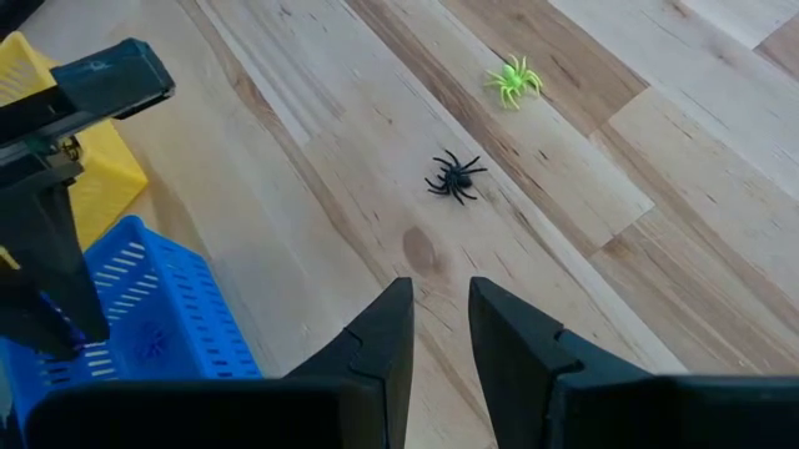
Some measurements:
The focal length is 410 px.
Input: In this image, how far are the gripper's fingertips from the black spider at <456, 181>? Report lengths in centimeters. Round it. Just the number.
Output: 13
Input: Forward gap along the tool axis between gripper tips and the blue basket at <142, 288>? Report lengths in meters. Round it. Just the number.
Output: 0.14
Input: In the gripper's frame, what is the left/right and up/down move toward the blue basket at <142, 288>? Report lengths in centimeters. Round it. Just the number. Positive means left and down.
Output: +19, +8
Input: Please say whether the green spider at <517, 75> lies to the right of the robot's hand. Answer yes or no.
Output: yes
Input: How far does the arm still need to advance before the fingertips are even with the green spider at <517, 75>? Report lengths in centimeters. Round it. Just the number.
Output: 16
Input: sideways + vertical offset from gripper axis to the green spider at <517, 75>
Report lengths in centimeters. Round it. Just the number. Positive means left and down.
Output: -5, -5
